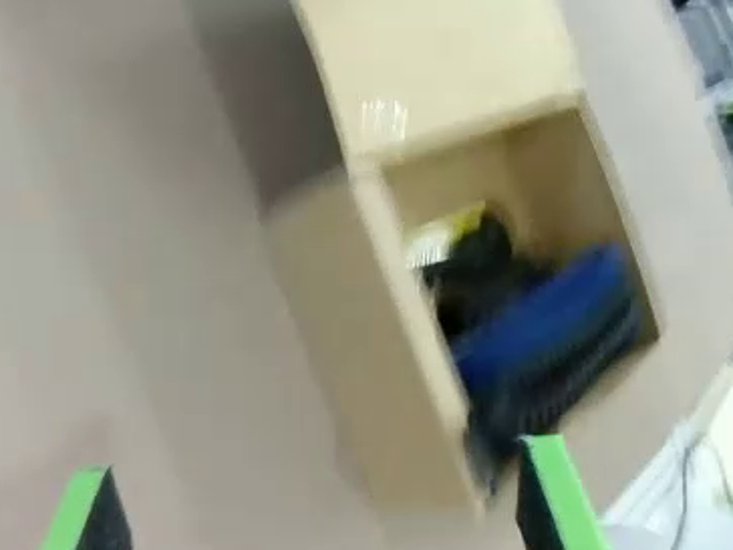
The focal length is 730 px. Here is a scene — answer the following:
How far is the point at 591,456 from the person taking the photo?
1.857 feet

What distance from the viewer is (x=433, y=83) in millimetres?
393

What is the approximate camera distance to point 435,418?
358 millimetres

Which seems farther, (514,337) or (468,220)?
(468,220)

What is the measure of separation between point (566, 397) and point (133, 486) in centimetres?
24.2

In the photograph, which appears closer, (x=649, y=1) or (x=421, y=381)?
(x=421, y=381)

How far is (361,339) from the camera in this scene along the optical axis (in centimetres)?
37.9

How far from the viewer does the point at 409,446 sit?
1.246ft

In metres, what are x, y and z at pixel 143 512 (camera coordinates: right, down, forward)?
(-0.106, 0.116, 0.331)

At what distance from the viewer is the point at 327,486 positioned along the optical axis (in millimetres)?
403

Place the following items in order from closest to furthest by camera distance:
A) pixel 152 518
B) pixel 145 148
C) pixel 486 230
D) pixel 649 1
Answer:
pixel 152 518 < pixel 145 148 < pixel 486 230 < pixel 649 1

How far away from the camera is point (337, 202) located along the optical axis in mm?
358

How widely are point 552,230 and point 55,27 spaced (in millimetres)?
383

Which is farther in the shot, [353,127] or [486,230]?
[486,230]

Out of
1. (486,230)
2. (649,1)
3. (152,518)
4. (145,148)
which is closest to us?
(152,518)

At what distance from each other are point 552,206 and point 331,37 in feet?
0.865

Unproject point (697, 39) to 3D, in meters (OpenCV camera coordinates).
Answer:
(1.531, -1.064, 3.009)

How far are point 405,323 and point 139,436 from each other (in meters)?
0.141

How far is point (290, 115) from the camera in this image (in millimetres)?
439

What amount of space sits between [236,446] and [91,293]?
110mm

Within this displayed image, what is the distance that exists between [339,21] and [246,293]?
153 millimetres

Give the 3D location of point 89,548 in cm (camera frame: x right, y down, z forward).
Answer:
(-5.0, 5.0, 12.1)

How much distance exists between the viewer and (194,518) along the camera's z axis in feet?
1.139
